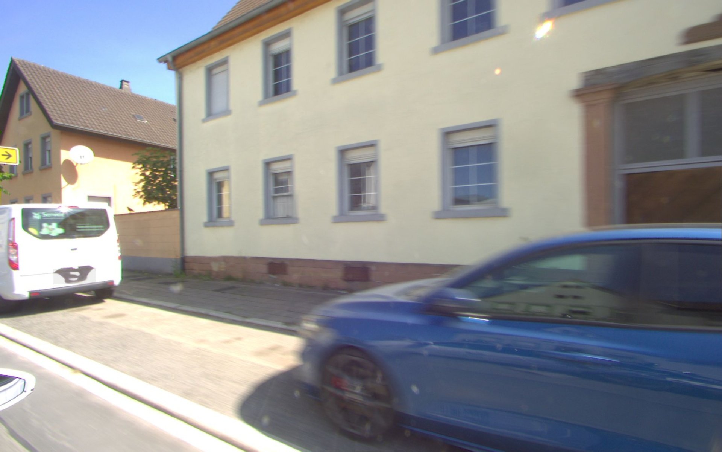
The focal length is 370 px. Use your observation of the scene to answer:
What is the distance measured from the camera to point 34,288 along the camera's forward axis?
6.34 meters

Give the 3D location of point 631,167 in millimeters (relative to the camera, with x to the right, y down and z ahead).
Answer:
(4134, -956, 5660)

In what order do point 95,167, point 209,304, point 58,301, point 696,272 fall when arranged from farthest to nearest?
point 95,167, point 58,301, point 209,304, point 696,272

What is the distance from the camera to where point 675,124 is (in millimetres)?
5359

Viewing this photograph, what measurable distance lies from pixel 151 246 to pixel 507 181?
1182 centimetres

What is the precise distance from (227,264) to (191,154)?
11.9 ft

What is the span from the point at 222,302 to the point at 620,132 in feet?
24.9

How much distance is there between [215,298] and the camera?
790cm

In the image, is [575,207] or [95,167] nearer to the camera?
[575,207]

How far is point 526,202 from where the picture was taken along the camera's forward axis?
617 cm

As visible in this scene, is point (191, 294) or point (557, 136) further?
point (191, 294)

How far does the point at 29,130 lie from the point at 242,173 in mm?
17336

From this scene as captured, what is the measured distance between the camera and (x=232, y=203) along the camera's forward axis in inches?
408

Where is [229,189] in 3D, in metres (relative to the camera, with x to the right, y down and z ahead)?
(-3.68, -1.16, 10.32)

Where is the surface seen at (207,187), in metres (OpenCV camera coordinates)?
(-4.62, -1.32, 11.04)

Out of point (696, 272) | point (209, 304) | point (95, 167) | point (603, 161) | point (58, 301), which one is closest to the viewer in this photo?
point (696, 272)

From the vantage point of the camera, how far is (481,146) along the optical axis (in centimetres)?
677

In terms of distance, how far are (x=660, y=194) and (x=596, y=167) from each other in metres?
0.96

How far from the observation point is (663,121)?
17.8 ft

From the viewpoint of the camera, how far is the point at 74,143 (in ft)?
57.7

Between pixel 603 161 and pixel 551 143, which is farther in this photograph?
pixel 551 143

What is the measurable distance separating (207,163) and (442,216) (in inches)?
295

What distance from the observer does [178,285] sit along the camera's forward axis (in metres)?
9.46
